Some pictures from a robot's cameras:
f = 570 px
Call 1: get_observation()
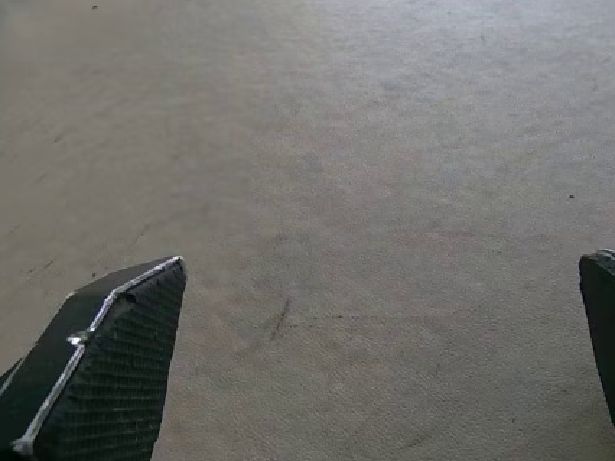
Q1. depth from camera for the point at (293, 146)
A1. 6.7 inches.

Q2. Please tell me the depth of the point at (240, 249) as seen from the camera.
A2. 5.7 inches.

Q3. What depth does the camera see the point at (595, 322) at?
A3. 3.5 inches.

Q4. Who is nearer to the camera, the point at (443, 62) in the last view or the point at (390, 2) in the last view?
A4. The point at (443, 62) in the last view.

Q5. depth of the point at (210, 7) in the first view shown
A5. 10.1 inches.

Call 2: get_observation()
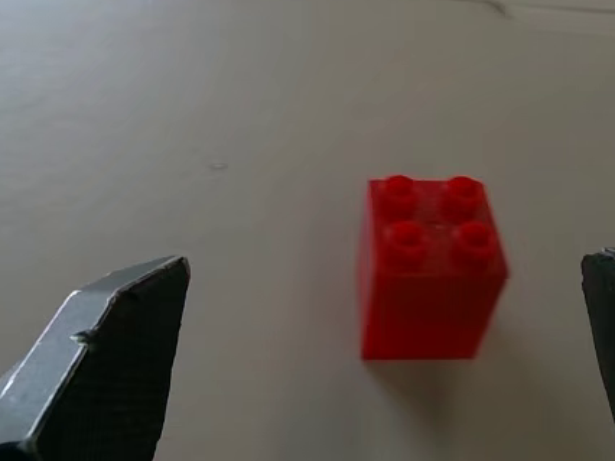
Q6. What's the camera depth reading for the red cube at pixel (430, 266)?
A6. 5.1 inches.

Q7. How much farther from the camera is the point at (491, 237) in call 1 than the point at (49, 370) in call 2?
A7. 2.6 inches.

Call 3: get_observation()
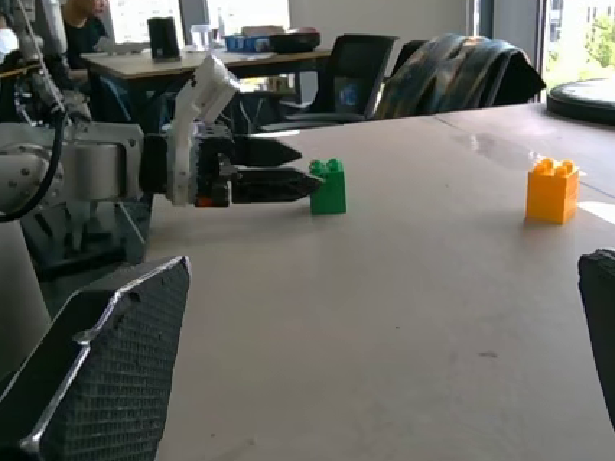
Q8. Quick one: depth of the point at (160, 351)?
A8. 3.4 inches.

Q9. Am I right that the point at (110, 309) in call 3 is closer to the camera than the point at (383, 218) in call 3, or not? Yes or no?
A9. Yes.

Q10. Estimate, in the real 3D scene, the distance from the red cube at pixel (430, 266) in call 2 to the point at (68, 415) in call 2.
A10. 3.4 inches.

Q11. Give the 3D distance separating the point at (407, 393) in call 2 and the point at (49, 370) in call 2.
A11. 4.0 inches.

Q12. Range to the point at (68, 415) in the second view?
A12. 2.5 inches.

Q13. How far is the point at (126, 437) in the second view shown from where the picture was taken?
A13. 2.9 inches.

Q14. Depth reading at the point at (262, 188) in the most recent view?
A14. 18.1 inches.

